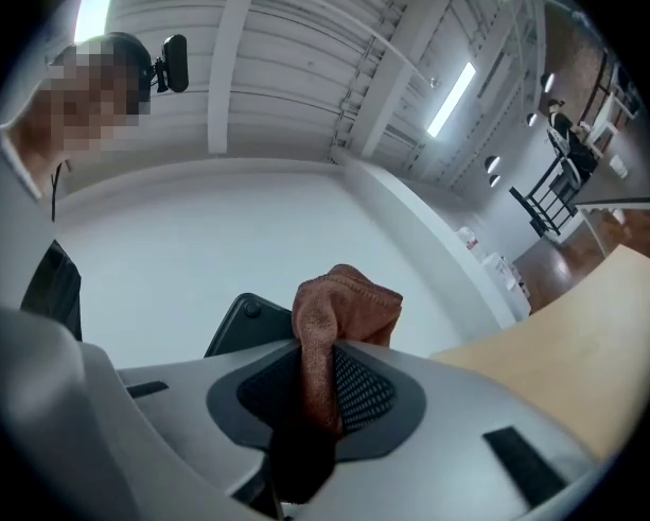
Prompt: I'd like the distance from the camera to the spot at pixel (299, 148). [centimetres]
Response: 154.9

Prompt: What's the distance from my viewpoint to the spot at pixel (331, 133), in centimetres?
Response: 155.9

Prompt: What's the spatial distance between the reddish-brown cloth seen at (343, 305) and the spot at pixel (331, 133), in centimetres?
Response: 210.1

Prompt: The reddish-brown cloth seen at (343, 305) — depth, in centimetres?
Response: 11.0

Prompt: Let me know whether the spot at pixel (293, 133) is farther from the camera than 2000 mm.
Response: nope

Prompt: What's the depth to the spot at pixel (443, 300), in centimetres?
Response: 105.8

